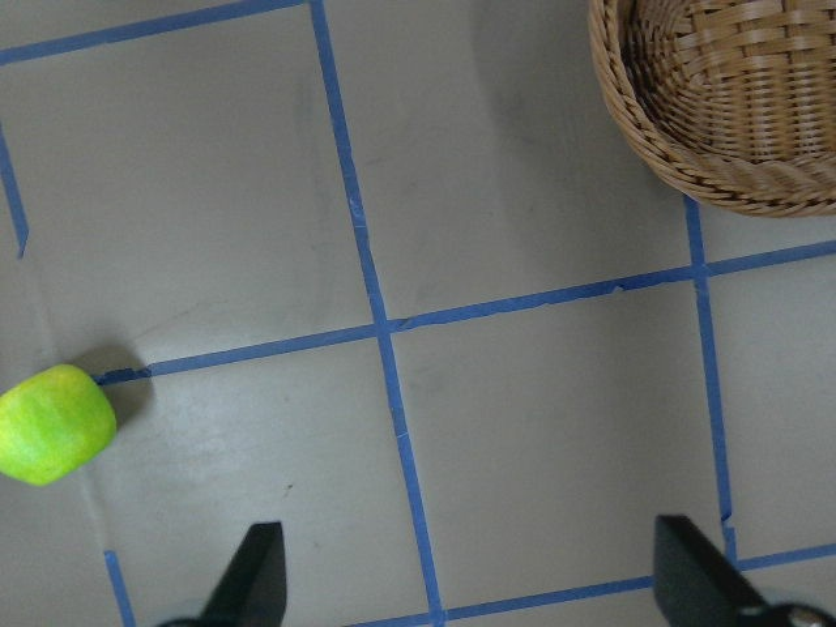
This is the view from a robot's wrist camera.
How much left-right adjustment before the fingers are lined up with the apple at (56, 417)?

25.2 centimeters left, more or less.

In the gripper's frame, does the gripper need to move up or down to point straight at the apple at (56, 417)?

Move down.

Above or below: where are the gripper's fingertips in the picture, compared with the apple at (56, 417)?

The gripper's fingertips appear below the apple at (56, 417) in the picture.

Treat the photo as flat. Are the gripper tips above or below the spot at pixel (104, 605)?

The gripper tips appear above the spot at pixel (104, 605) in the photo.

